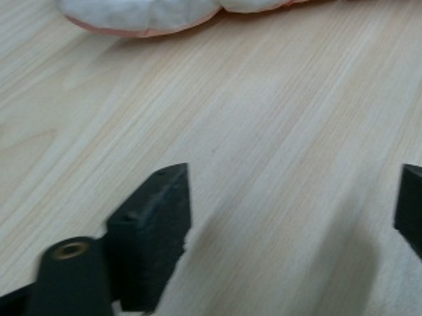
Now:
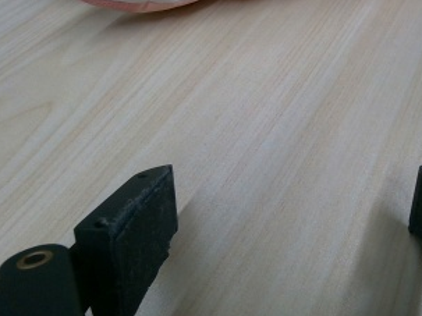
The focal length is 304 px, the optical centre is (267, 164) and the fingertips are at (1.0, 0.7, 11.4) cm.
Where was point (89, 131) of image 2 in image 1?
[91, 161]
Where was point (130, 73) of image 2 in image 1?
[130, 100]
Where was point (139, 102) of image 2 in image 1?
[140, 131]
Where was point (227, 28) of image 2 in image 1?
[227, 53]
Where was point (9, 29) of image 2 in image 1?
[12, 49]
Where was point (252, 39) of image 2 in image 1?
[251, 67]
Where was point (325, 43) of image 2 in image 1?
[322, 73]
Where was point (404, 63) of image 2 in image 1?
[399, 97]
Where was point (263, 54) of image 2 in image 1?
[262, 84]
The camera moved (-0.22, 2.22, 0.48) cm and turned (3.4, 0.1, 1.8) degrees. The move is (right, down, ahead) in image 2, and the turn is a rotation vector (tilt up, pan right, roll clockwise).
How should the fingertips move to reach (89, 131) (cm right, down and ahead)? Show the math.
In image 1: (91, 161)
Lens distortion: small
Without the rotation = (91, 161) rotated by (-3.4, -0.1, -1.8) degrees = (90, 185)
Parallax in y = 185 - 131 = 54 px
Pixels from centre = 185 - 164 = 21 px
Depth = (focal length * move down - pixels from centre * move ahead) / parallax = (304 * 2.22 - 21 * 0.48) / 54 = (674.88 - 10.08) / 54 = 664.8 / 54 = 12.3 cm
Right of the camera = (x - centre x) * depth / focal length = (89 - 267) * 12.3 / 304 = -7.2 cm
Down from the camera = (y - centre y) * depth / focal length = (131 - 164) * 12.3 / 304 = -1.3 cm
From the fingertips = (right, down, depth) - fingertips = (-7.2, -1.3, 12.3) - (1.0, 0.7, 11.4) = (-8.2, -2.0, 0.9) cm
Would the fingertips close on that exact spot? no
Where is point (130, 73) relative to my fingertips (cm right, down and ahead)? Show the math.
In image 1: (130, 100)
Lens distortion: small
Without the rotation = (130, 100) rotated by (-3.4, -0.1, -1.8) degrees = (129, 123)
Parallax in y = 123 - 73 = 50 px
Pixels from centre = 123 - 164 = -41 px
Depth = (focal length * move down - pixels from centre * move ahead) / parallax = (304 * 2.22 - (-41) * 0.48) / 50 = (674.88 - (-19.68)) / 50 = 694.56 / 50 = 13.9 cm
Right of the camera = (x - centre x) * depth / focal length = (130 - 267) * 13.9 / 304 = -6.3 cm
Down from the camera = (y - centre y) * depth / focal length = (73 - 164) * 13.9 / 304 = -4.2 cm
From the fingertips = (right, down, depth) - fingertips = (-6.3, -4.2, 13.9) - (1.0, 0.7, 11.4) = (-7.3, -4.9, 2.5) cm
Would the fingertips close on that exact spot? no
